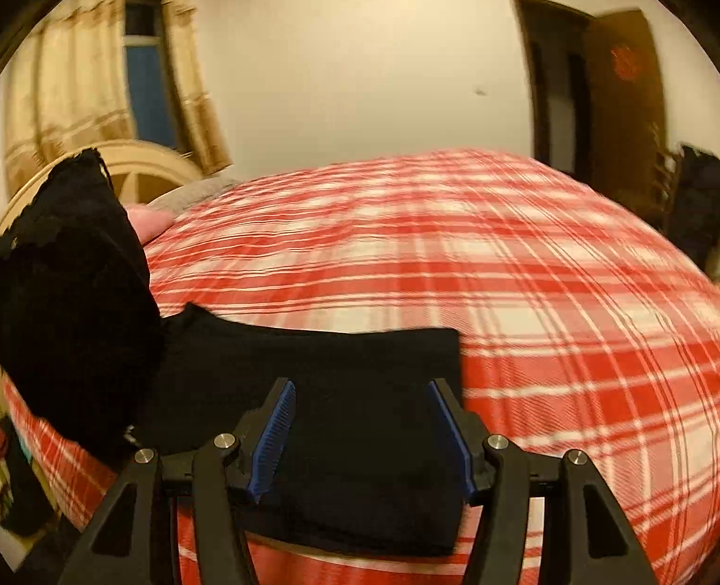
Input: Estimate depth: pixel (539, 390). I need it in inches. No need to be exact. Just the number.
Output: 6
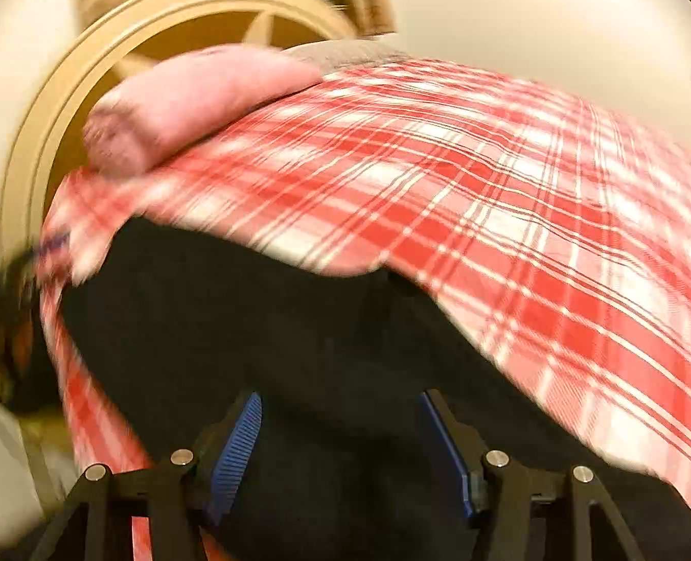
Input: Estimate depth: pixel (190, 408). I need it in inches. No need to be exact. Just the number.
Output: 7
